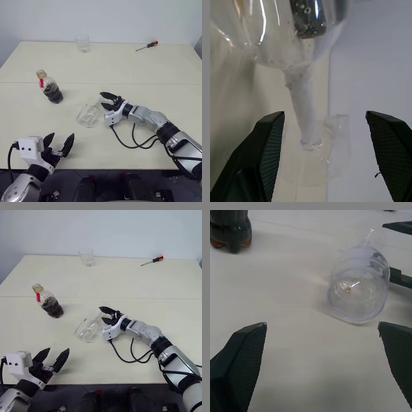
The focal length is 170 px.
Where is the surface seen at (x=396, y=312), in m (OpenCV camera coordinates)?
(0.114, 0.002, 0.222)

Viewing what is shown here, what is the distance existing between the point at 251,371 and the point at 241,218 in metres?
0.201

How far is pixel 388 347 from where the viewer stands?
0.092 meters

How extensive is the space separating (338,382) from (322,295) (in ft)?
0.380

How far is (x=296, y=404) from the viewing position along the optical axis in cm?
10.3

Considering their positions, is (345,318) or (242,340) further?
(345,318)

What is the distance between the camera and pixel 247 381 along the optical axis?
71 mm

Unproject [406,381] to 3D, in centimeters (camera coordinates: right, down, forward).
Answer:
(4.3, 3.2, 7.5)

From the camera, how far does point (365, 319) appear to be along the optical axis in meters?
0.203

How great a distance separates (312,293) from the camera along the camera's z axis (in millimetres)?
212

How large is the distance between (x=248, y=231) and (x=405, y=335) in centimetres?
22.8

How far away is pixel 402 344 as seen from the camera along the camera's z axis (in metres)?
0.078

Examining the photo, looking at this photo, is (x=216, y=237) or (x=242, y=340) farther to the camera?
(x=216, y=237)

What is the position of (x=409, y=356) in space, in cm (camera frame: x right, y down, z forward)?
(4.4, 2.0, 7.3)

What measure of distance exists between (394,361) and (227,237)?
8.89 inches

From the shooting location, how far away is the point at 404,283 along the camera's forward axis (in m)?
0.241

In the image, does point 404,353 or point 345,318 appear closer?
point 404,353

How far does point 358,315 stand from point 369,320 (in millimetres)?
15

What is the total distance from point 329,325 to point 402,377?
4.39 inches

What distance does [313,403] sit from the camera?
0.367ft

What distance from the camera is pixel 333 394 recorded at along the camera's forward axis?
0.120 meters
